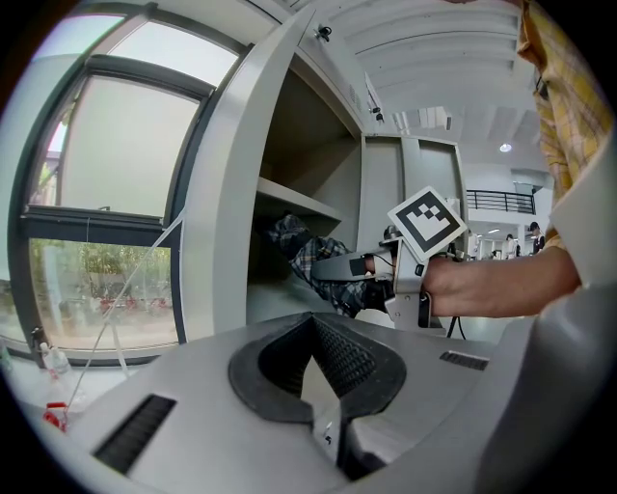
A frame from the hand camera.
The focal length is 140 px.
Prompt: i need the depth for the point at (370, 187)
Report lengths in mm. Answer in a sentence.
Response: The distance from the camera to the point at (370, 187) is 320 mm.

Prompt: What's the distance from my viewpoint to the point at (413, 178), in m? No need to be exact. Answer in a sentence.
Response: Looking through the camera, the point at (413, 178) is about 0.28 m away.

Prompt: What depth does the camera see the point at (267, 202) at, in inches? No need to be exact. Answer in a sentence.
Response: The estimated depth of the point at (267, 202) from the camera is 10 in.

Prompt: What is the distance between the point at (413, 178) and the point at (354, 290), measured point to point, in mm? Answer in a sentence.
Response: A straight line from the point at (413, 178) to the point at (354, 290) would be 297 mm long.

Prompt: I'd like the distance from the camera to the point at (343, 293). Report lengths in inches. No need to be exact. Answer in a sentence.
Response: The z-distance from the camera to the point at (343, 293) is 7 in.

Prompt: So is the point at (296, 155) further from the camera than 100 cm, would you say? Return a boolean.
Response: False

